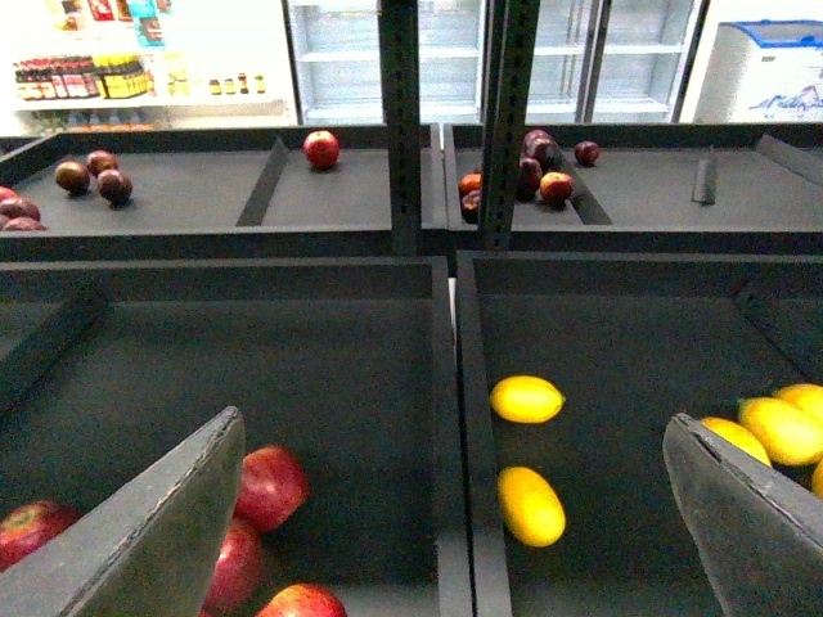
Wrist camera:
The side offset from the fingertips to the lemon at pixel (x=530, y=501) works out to 11 cm right.
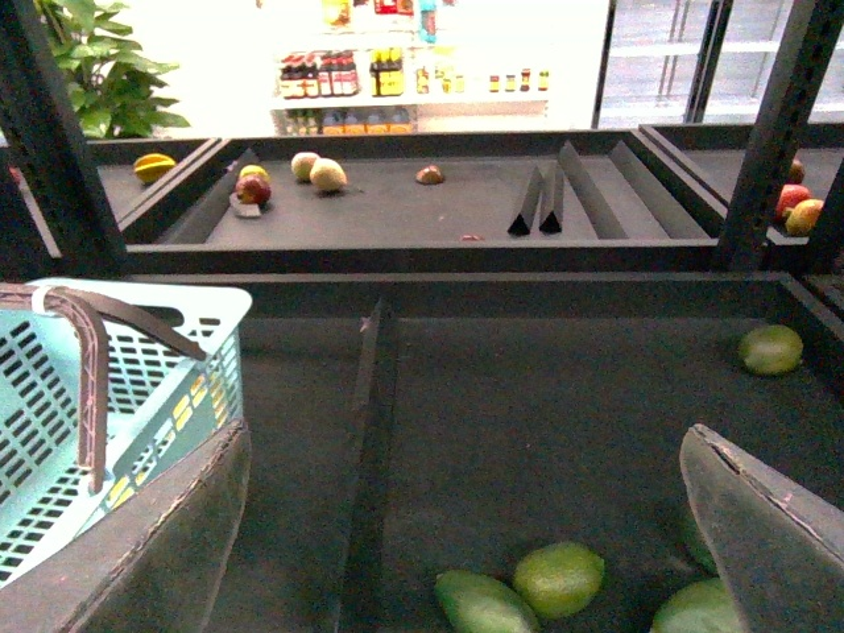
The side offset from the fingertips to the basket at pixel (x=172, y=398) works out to 22 cm left.
